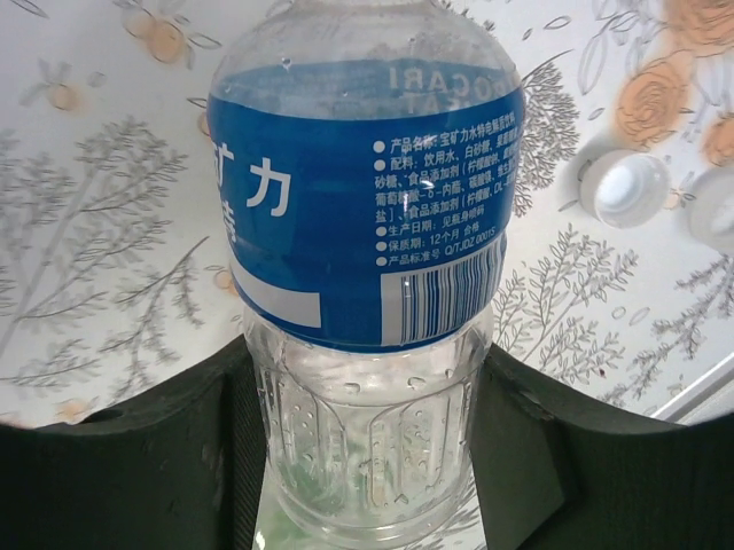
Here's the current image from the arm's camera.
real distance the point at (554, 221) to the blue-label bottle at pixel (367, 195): 14.5 cm
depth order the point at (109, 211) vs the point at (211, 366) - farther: The point at (109, 211)
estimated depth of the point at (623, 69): 16.8 cm
